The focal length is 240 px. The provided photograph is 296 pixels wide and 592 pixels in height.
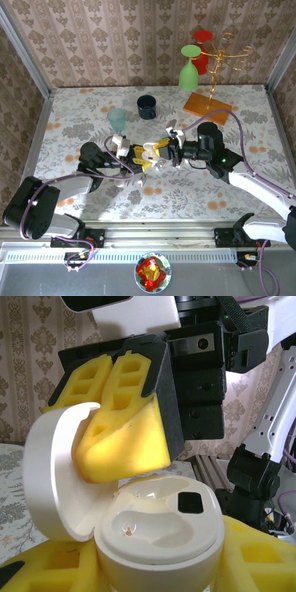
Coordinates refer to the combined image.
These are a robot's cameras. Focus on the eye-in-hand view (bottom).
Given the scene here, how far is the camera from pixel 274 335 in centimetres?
27.8

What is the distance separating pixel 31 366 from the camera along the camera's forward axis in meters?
0.69

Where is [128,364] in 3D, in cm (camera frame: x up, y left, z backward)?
(3.7, 0.9, -11.3)

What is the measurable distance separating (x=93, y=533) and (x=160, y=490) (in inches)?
1.07

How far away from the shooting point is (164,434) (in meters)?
0.10

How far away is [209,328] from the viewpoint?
0.422ft

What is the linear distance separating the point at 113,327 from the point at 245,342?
0.13 m

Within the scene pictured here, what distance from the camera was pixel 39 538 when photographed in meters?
0.39

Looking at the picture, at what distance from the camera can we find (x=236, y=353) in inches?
8.56

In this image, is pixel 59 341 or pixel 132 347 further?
pixel 59 341

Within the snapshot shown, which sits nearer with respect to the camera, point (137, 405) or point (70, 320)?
point (137, 405)

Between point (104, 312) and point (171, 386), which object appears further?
point (104, 312)

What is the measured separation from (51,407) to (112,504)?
2.30 inches

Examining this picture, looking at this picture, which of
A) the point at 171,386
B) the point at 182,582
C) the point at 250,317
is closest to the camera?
the point at 182,582

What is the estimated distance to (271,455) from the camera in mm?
395

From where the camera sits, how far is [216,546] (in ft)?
0.20

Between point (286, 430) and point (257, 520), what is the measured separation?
17.9cm

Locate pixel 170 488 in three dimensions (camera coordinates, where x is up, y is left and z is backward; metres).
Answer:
(-0.016, -0.008, -0.086)

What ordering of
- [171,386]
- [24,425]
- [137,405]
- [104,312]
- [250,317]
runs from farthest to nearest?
[24,425] → [250,317] → [104,312] → [171,386] → [137,405]

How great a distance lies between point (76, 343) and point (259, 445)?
0.54m

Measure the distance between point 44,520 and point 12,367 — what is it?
2.485 feet

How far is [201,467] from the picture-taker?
0.69m

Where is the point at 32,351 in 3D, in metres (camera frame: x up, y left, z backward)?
(0.255, 0.318, -0.673)
